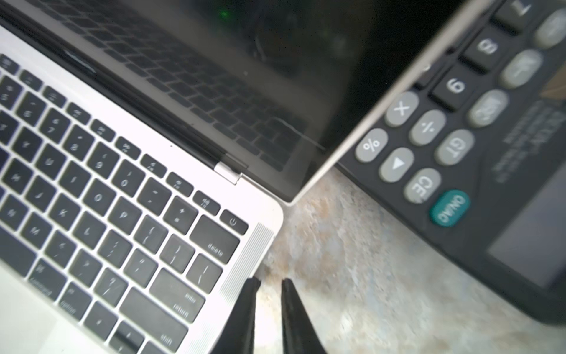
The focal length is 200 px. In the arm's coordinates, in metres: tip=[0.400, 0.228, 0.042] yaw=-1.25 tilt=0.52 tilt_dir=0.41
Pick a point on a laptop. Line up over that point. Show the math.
Laptop: pixel (253, 245)
Spot straight below the gripper: (274, 267)
Offset right in the picture: about -0.012 m
Offset up in the picture: about 0.014 m
Picture right, in the arm's axes = (cos(yaw), sin(yaw)) = (cos(-1.25), sin(-1.25)) = (0.315, -0.949)
Picture up, in the arm's axes = (-sin(yaw), cos(yaw)) = (0.949, 0.315)
Move = offset right * picture right + offset up * picture up = -0.012 * (0.315, -0.949) + 0.014 * (0.949, 0.315) = (0.010, 0.016) m
Goal = tip + move = (0.400, 0.228) + (0.010, 0.016) = (0.410, 0.244) m
Distance to move = sqrt(0.010^2 + 0.016^2) = 0.019 m
Lined up to begin with (within 0.02 m)? 0.019 < 0.02, so yes
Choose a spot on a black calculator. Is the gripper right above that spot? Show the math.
Black calculator: pixel (490, 153)
Spot straight below the gripper: (274, 267)
Offset right in the picture: about 0.098 m
Offset up in the picture: about 0.061 m
Picture right, in the arm's axes = (cos(yaw), sin(yaw)) = (cos(-1.25), sin(-1.25)) = (0.315, -0.949)
Picture up, in the arm's axes = (-sin(yaw), cos(yaw)) = (0.949, 0.315)
Move = offset right * picture right + offset up * picture up = 0.098 * (0.315, -0.949) + 0.061 * (0.949, 0.315) = (0.089, -0.074) m
Goal = tip + move = (0.400, 0.228) + (0.089, -0.074) = (0.489, 0.154) m
Distance to move = sqrt(0.089^2 + (-0.074)^2) = 0.116 m
Lined up (within 0.02 m)? 0.116 >= 0.02, so no
